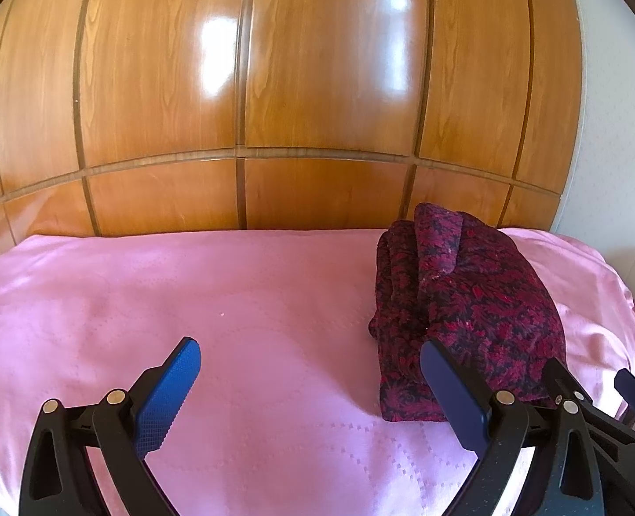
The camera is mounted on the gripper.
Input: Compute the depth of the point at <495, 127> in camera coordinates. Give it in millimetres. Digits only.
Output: 517
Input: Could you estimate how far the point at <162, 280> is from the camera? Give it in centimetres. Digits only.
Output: 35.7
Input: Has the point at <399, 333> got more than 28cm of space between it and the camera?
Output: Nope
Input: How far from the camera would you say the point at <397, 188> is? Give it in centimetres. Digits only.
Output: 61.0
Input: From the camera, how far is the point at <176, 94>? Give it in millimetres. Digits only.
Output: 413
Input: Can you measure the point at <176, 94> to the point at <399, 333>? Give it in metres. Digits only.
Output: 0.555
